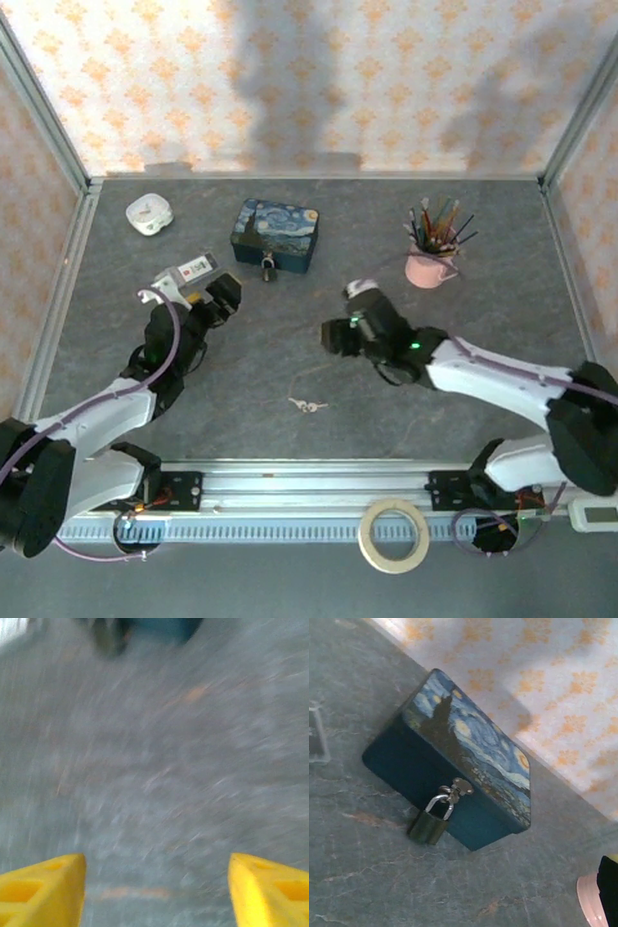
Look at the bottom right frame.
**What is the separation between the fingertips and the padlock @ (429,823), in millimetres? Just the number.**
186

